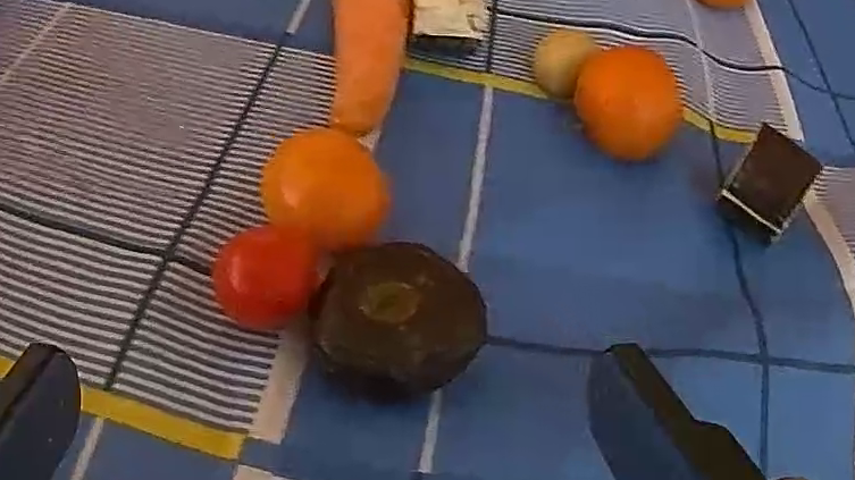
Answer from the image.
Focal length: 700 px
Looking from the camera, where would a wedge on the small pale fruit seen at (559, 57) stop it from drifting sideways into the orange seen at (319, 184), right or left? Return JSON.
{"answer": "left"}
If we want the orange seen at (319, 184) and the small pale fruit seen at (559, 57) less likely to touch, which way should the orange seen at (319, 184) be nudged sideways in the picture, left or right? Return JSON.
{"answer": "left"}
If the camera panned right, would the red tomato seen at (262, 271)'s distance from the centre of the view grow? Return JSON.
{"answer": "yes"}
Suppose the planner flips the frame vertically. Which side, left or right, holds the red tomato seen at (262, 271)? Return JSON.
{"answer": "left"}
